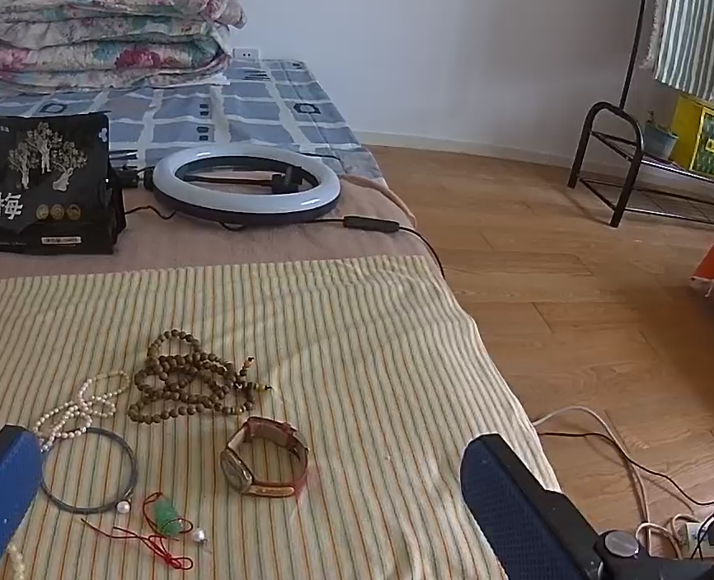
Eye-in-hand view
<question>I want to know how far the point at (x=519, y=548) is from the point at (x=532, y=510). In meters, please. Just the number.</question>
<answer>0.009</answer>
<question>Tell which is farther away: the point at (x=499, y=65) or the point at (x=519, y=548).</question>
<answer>point at (x=499, y=65)</answer>
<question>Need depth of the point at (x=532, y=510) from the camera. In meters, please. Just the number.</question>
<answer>0.082</answer>
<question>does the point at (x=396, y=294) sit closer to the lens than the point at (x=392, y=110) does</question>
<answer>Yep.</answer>
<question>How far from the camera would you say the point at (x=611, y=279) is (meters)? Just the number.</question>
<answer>1.371</answer>
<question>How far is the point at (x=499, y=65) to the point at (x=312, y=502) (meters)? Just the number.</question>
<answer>1.919</answer>
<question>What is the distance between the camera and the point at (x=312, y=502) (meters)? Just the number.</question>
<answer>0.318</answer>
